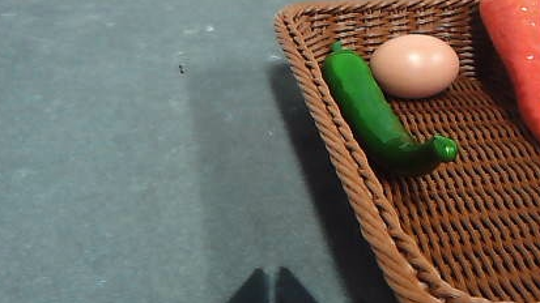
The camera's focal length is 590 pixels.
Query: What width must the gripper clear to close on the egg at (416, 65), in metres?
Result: 0.059 m
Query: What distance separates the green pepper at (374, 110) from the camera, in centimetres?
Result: 34.5 cm
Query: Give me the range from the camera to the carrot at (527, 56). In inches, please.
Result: 14.8 in
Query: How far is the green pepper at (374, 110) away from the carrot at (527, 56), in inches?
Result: 4.4 in
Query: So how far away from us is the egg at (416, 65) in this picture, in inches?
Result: 15.2 in
